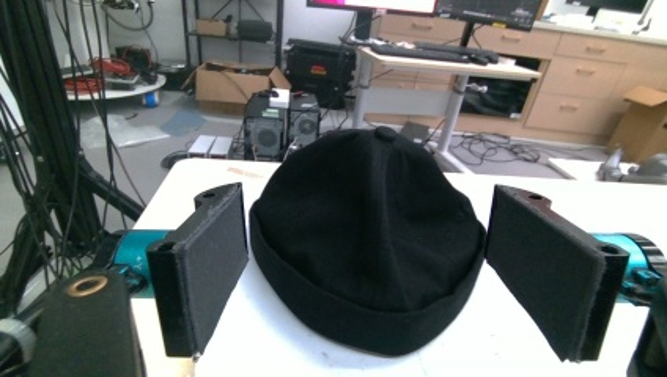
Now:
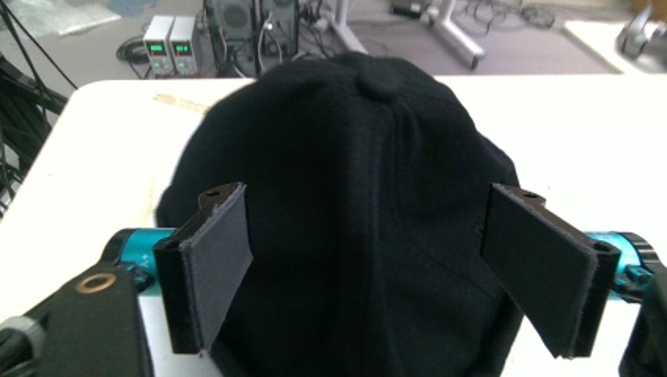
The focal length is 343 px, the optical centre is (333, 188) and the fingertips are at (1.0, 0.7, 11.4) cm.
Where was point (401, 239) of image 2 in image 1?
[399, 228]
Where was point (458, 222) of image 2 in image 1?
[435, 227]
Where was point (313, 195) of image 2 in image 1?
[350, 192]
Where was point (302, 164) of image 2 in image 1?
[344, 175]
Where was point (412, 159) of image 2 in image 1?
[403, 177]
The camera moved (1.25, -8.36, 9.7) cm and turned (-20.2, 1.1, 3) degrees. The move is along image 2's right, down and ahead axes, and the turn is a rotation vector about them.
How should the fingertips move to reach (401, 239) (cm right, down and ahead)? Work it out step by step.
Same point in image 1: (399, 228)
Lens distortion: small
Without the rotation = (399, 228) rotated by (20.2, -1.1, -3) degrees = (392, 102)
Parallax in y = 102 - 239 = -137 px
Pixels from centre = 102 - 188 = -86 px
Depth = (focal length * move down - pixels from centre * move ahead) / parallax = (343 * (-8.36) - (-86) * 9.7) / (-137) = (-2867.48 - (-834.2)) / (-137) = -2033.28 / (-137) = 14.8 cm
Right of the camera = (x - centre x) * depth / focal length = (401 - 333) * 14.8 / 343 = 2.9 cm
Down from the camera = (y - centre y) * depth / focal length = (239 - 188) * 14.8 / 343 = 2.2 cm
Offset = (right, down, depth) - fingertips = (2.9, 2.2, 14.8) - (1.0, 0.7, 11.4) = (1.9, 1.5, 3.4) cm
Is that point where the fingertips would close? no
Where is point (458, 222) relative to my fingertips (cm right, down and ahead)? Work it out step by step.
Same point in image 1: (435, 227)
Lens distortion: small
Without the rotation = (435, 227) rotated by (20.2, -1.1, -3) degrees = (429, 99)
Parallax in y = 99 - 222 = -123 px
Pixels from centre = 99 - 188 = -89 px
Depth = (focal length * move down - pixels from centre * move ahead) / parallax = (343 * (-8.36) - (-89) * 9.7) / (-123) = (-2867.48 - (-863.3)) / (-123) = -2004.18 / (-123) = 16.3 cm
Right of the camera = (x - centre x) * depth / focal length = (458 - 333) * 16.3 / 343 = 5.9 cm
Down from the camera = (y - centre y) * depth / focal length = (222 - 188) * 16.3 / 343 = 1.6 cm
Offset = (right, down, depth) - fingertips = (5.9, 1.6, 16.3) - (1.0, 0.7, 11.4) = (4.9, 0.9, 4.9) cm
Is that point where the fingertips would close? no
